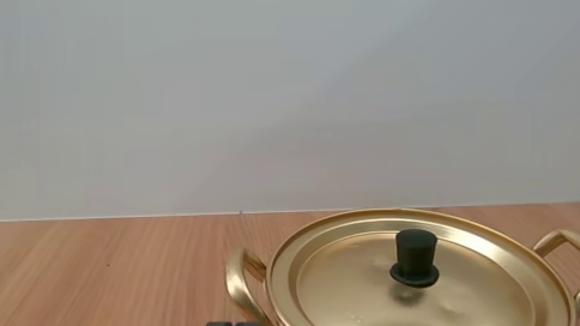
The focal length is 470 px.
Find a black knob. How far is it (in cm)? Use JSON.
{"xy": [414, 269], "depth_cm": 25.9}
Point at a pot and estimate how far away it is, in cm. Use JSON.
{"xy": [411, 321], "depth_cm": 24.0}
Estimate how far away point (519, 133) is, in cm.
47.9
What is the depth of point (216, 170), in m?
0.484
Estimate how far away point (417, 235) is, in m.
0.263
